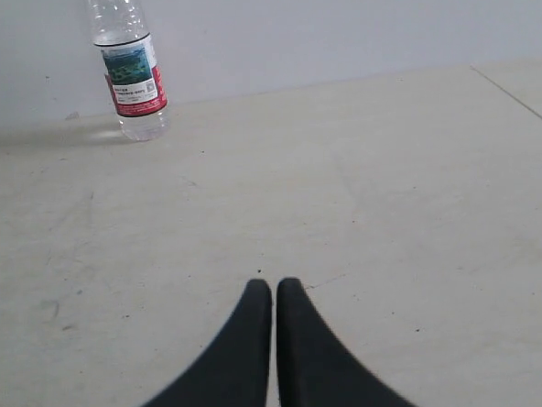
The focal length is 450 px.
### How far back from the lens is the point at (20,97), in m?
The distance from the camera to the point at (20,97) is 0.658m.

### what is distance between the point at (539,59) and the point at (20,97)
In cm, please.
The distance separating the point at (539,59) and the point at (20,97) is roughly 77.7cm.

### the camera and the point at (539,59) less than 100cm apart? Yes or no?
Yes.

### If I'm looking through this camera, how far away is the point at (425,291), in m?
The z-distance from the camera to the point at (425,291) is 0.341m.

